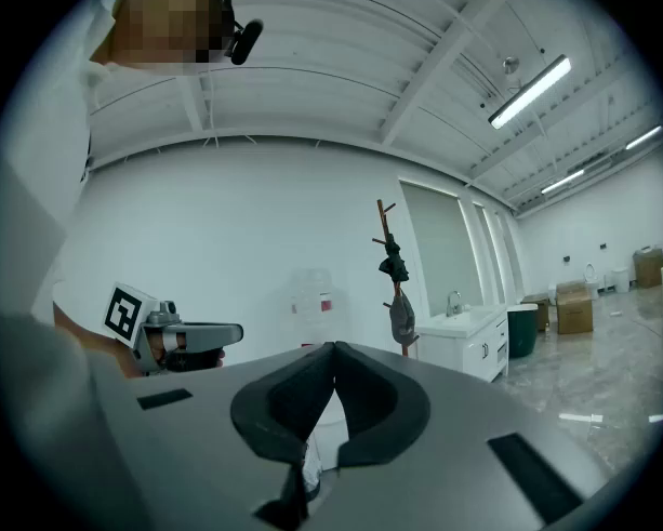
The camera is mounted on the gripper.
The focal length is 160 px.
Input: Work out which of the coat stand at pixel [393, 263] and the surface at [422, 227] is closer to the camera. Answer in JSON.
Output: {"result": "coat stand at pixel [393, 263]"}
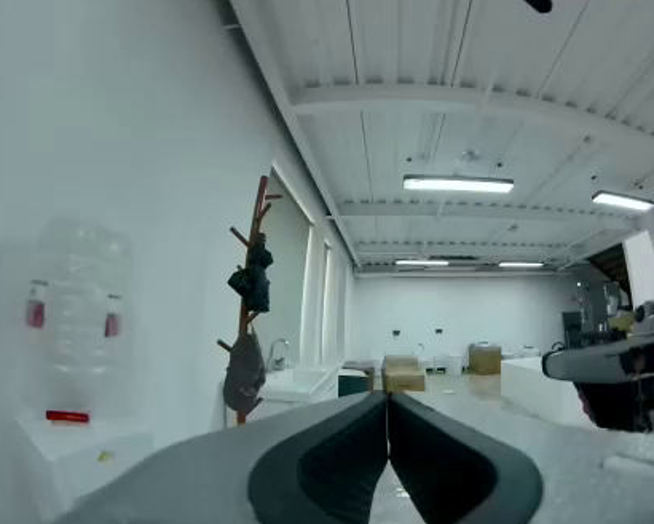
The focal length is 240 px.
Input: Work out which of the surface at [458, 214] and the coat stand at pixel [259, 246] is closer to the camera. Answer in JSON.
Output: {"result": "coat stand at pixel [259, 246]"}
